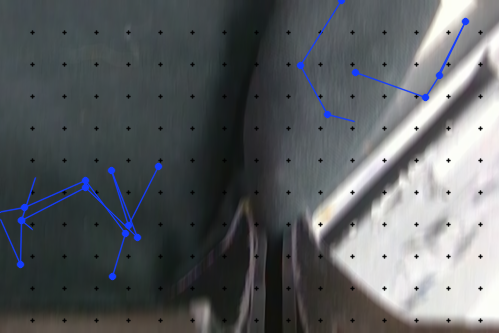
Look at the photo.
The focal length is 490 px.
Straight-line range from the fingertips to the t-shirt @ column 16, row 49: 8 centimeters.
